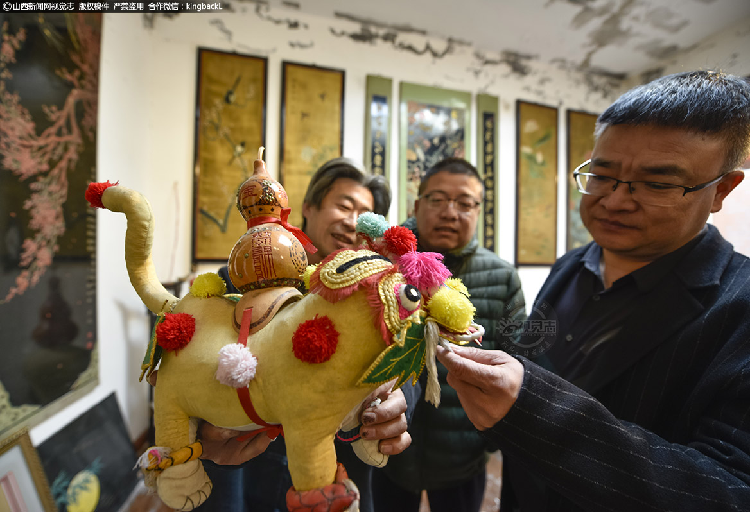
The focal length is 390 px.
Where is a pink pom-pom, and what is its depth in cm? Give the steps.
Position in the image: (424, 270)
Edge pixels: (398, 260), (447, 278)
Size in the image = sqrt((447 - 398)^2 + (278 - 260)^2) = 52 px
True size: about 5.6 cm
Depth = focal length * true size / size in the image = 390 * 5.6 / 52 = 42.0 cm
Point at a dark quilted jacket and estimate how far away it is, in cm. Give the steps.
Position in the image: (447, 423)
Edge pixels: (427, 488), (492, 254)
Size in the image = sqrt((492 - 427)^2 + (488 - 254)^2) = 243 px
True size: about 58.6 cm
Depth = focal length * true size / size in the image = 390 * 58.6 / 243 = 94.0 cm
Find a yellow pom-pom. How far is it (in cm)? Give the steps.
Position in the image: (451, 308)
Edge pixels: (434, 294), (470, 324)
Size in the image = sqrt((470 - 434)^2 + (324 - 294)^2) = 47 px
True size: about 5.0 cm
Depth = focal length * true size / size in the image = 390 * 5.0 / 47 = 41.5 cm
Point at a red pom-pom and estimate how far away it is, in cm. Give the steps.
Position in the image: (315, 341)
Edge pixels: (297, 358), (332, 322)
Size in the image = sqrt((332 - 297)^2 + (358 - 322)^2) = 50 px
True size: about 5.1 cm
Depth = focal length * true size / size in the image = 390 * 5.1 / 50 = 39.8 cm
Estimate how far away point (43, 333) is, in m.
0.91
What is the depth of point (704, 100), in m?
0.57
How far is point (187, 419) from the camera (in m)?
0.44
